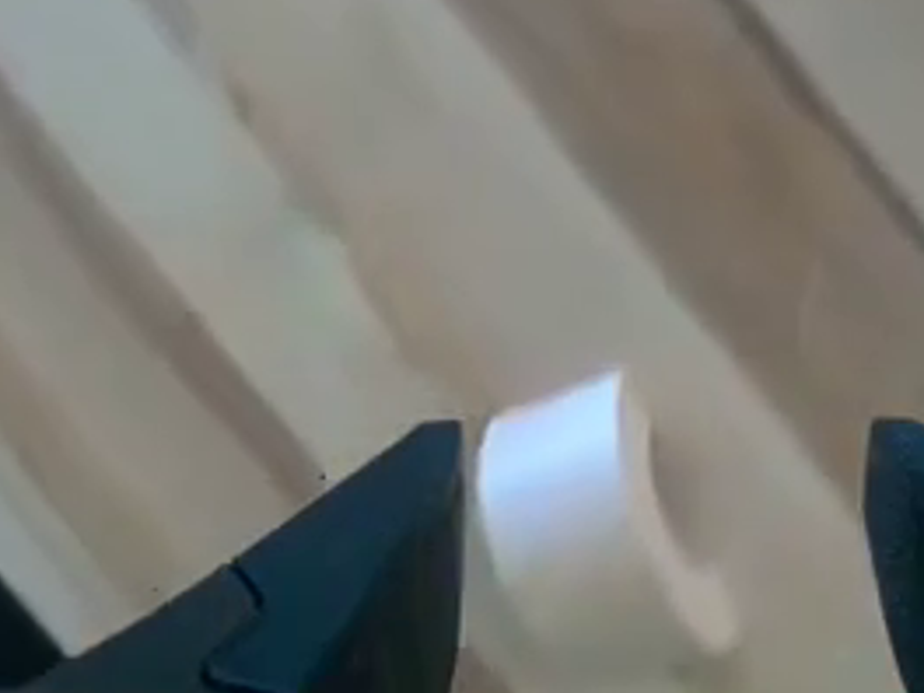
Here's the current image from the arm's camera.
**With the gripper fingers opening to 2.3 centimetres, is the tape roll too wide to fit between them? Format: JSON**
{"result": true}

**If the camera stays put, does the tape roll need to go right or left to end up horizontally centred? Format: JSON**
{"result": "left"}

